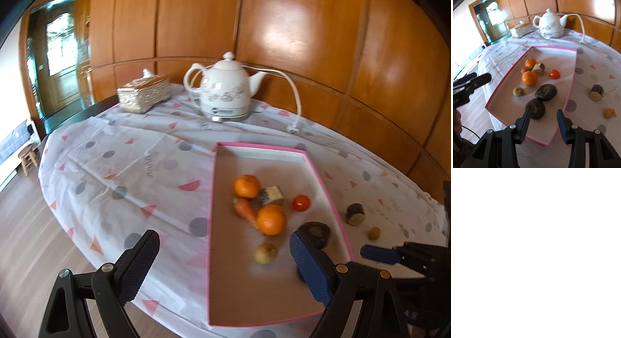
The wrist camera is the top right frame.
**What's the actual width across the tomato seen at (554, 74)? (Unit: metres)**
0.030 metres.

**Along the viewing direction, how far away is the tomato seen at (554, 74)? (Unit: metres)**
0.203 metres.

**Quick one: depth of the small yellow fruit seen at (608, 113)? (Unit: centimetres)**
13.3 centimetres.

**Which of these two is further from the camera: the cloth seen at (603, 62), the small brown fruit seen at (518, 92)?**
The cloth.

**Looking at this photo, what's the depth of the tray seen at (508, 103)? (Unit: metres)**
0.201 metres.

